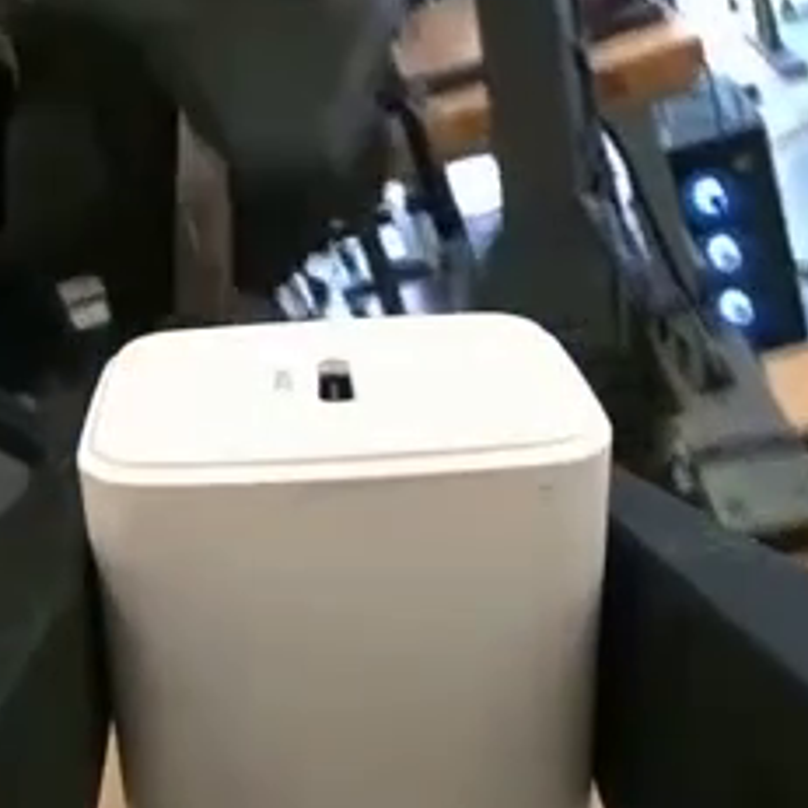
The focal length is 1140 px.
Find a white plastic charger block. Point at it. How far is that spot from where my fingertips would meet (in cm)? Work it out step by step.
Where the fingertips would meet: at (355, 513), depth ≈ 10.9 cm
White plastic charger block: at (348, 540), depth ≈ 7.9 cm
Forward = object depth - fingertip depth = 7.9 - 10.9 = -3.0 cm
Right of the fingertips ≈ -0.3 cm
Down from the fingertips ≈ -0.3 cm
Distance = √(forward² + right² + down²) = √((-3.0)² + (-0.3)² + (-0.3)²) = 3.0 cm
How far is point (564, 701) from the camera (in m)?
0.085
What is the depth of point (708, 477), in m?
0.518
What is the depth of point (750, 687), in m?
0.069
